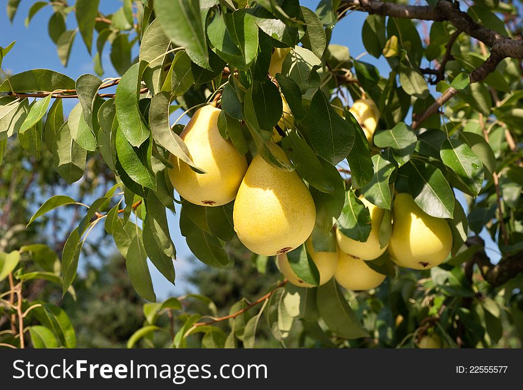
- Give your best guess for how wide the ripe pear at (273, 207) is. Answer in cm.
- 7.4cm
- Quick question, how long is the leaf at (131, 106), in cm?
- 6.8cm
